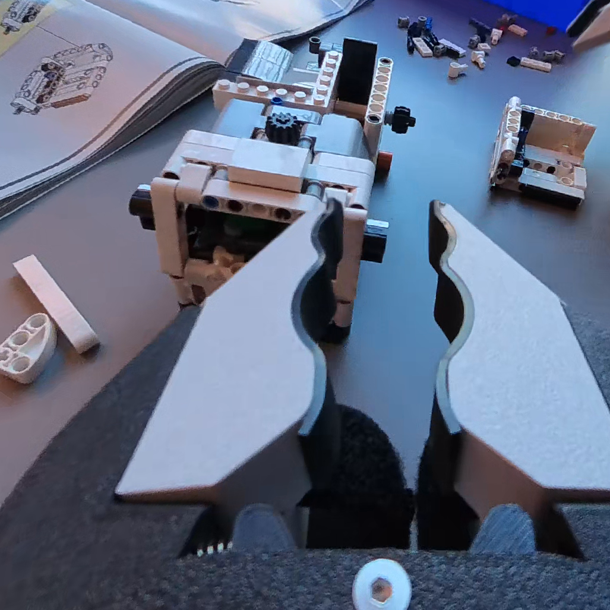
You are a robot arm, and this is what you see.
From where this photo was taken, how far away is the spot at pixel (601, 288)? No need to be exact. Don't use digits.
Answer:
Twenty-two centimetres.
How far away from the viewer does the spot at pixel (549, 562) sit? No need to be exact. Don't use digits.
Answer:
Five centimetres.
For the log: distance between the spot at pixel (601, 288) and the spot at pixel (549, 562)? No need to be exact. Don't use digits.
Answer:
Twenty-one centimetres.
Compute the depth of the spot at pixel (198, 221) in camera coordinates. No need to be exact. Don't use digits.
Answer:
Nineteen centimetres.
Who's closer to the camera, the spot at pixel (52, 79) or the spot at pixel (332, 536)?
Answer:
The spot at pixel (332, 536).
